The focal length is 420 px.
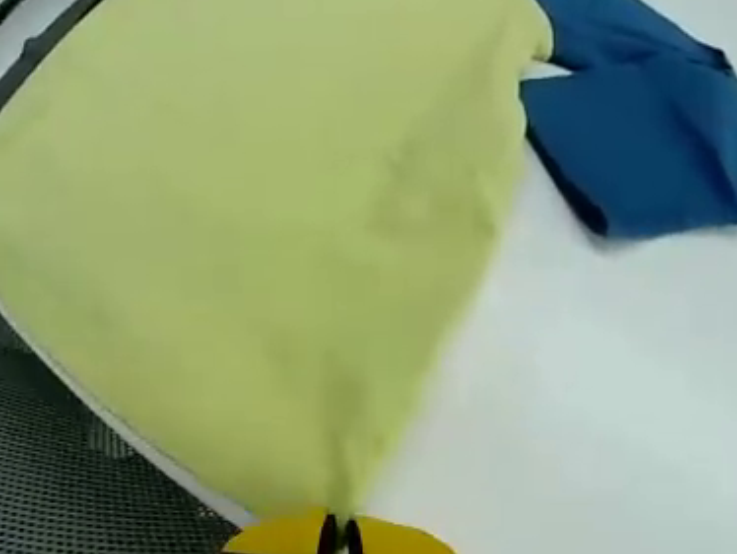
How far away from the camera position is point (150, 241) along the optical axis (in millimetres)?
158

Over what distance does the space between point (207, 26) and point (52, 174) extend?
127 mm

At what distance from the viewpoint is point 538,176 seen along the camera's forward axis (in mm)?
155

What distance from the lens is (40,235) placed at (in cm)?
16.9

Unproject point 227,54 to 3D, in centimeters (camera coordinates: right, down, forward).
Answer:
(-7.3, -12.4, 19.4)

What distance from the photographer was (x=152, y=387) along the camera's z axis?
137 millimetres

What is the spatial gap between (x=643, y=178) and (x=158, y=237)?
8.16 inches

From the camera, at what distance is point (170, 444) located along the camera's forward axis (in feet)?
0.42

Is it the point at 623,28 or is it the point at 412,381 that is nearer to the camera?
the point at 412,381

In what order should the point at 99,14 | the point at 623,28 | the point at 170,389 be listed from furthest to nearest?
the point at 99,14 → the point at 623,28 → the point at 170,389

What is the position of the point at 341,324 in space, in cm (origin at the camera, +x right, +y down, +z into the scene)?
(-0.9, 1.6, 13.9)

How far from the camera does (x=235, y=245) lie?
0.15 metres

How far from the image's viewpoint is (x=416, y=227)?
0.485 ft

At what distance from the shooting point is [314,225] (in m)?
0.15

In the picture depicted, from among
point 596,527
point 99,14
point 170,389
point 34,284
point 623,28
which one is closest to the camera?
point 596,527

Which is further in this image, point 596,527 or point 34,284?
point 34,284

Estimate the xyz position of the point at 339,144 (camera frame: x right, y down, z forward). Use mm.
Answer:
(-11, -54, 164)

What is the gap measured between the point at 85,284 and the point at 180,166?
0.07 m

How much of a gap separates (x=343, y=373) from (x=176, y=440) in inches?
2.63

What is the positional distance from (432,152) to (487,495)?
12.6 centimetres

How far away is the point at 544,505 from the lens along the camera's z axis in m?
0.11

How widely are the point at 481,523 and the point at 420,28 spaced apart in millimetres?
220

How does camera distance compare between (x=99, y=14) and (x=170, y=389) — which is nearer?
(x=170, y=389)
